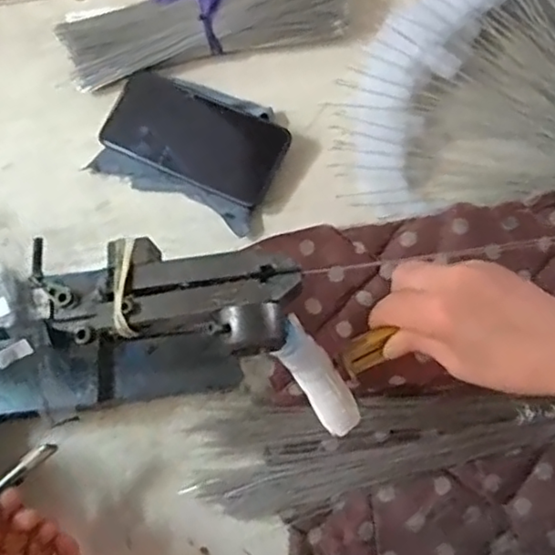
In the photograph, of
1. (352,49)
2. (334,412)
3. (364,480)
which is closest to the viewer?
(334,412)

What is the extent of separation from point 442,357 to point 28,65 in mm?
486

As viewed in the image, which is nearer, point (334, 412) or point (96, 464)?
point (334, 412)

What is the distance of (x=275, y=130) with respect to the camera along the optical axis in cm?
54.5

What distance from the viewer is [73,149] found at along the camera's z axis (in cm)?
58.3

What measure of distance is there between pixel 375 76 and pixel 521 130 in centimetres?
13.6

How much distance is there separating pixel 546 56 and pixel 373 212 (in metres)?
0.208

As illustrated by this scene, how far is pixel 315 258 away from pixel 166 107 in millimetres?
212

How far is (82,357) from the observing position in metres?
0.470

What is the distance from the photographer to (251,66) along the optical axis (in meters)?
0.578

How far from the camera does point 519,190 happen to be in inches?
20.48

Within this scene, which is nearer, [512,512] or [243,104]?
[512,512]

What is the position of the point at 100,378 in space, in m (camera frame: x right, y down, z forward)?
(-0.128, 0.073, 0.469)

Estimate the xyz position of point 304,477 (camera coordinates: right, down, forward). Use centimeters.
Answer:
(2.1, 14.6, 47.2)

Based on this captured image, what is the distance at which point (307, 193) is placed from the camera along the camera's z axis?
541 millimetres

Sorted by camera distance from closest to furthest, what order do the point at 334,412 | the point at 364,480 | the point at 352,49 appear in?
1. the point at 334,412
2. the point at 364,480
3. the point at 352,49

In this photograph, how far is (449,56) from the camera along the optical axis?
518 millimetres

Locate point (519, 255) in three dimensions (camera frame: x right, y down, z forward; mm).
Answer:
(173, -16, 442)

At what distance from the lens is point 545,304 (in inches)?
13.44

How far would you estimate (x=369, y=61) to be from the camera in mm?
528

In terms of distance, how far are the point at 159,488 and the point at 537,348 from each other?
300mm

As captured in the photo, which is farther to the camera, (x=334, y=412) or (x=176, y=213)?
(x=176, y=213)

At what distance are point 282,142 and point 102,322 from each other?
0.252 meters
